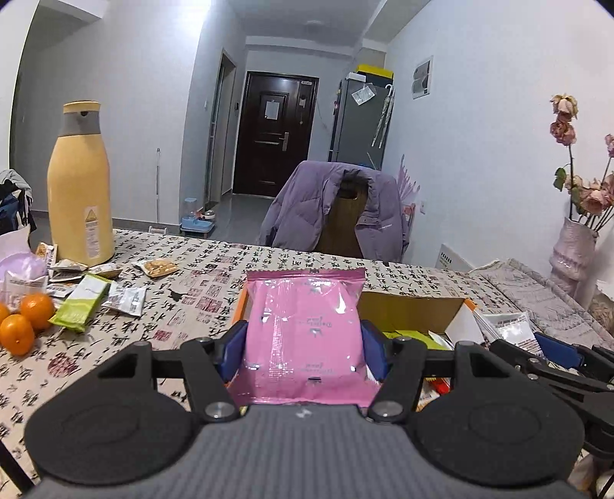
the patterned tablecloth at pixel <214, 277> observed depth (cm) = 49.0
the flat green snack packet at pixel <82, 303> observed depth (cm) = 30.8
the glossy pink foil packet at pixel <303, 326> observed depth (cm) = 14.1
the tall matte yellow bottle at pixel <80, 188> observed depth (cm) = 37.6
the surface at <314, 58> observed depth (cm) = 382.0
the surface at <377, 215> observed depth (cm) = 113.5
